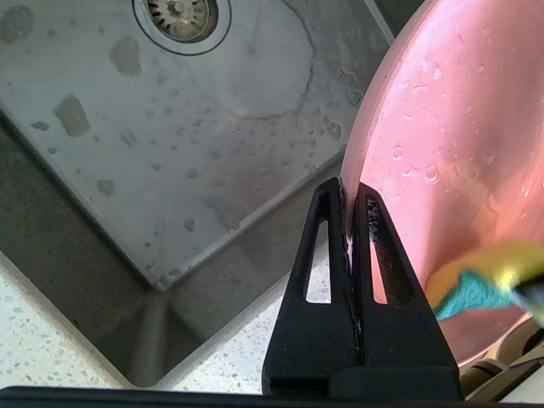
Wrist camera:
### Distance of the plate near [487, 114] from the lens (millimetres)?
180 millimetres

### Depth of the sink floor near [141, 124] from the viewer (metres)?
0.466 metres

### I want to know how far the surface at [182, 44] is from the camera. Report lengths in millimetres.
477 millimetres

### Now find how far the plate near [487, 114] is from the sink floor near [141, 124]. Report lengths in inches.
15.6 inches

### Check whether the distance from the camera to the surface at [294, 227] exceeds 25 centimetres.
yep

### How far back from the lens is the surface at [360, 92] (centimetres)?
52.7 centimetres

